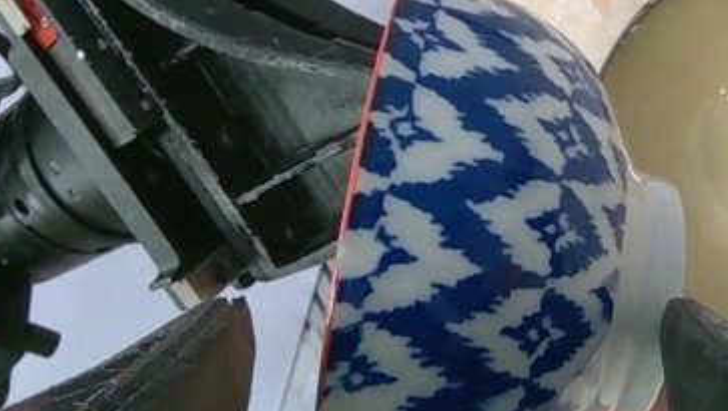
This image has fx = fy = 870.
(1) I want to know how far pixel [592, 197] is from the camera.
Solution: That's 13.0 centimeters.
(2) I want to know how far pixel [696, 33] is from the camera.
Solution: That's 31.2 centimeters.
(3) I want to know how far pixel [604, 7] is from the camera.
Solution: That's 45.0 centimeters.
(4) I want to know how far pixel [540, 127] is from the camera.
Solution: That's 12.7 centimeters.
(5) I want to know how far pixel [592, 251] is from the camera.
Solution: That's 12.8 centimeters.
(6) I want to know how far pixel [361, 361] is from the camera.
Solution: That's 11.9 centimeters.
